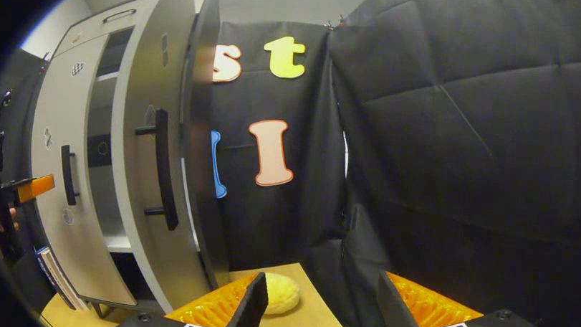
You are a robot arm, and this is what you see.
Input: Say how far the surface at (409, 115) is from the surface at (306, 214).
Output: Estimated: 72.5 cm.
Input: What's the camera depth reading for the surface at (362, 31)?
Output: 75.5 cm or so.
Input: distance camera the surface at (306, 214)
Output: I'd say 108.7 cm.
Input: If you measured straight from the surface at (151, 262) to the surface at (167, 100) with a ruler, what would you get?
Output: Roughly 27.4 cm in a straight line.
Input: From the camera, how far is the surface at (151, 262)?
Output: About 19.5 cm.
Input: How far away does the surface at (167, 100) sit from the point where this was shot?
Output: Around 33.0 cm.
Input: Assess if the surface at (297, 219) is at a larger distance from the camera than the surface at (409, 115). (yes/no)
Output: yes
